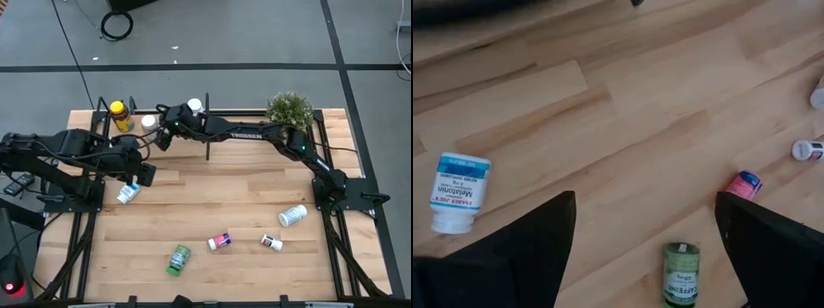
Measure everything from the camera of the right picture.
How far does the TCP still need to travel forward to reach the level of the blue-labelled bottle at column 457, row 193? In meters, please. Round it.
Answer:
0.16 m ahead.
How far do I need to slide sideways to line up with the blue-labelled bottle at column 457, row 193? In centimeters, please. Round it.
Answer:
For the blue-labelled bottle at column 457, row 193: 19 cm to the left.
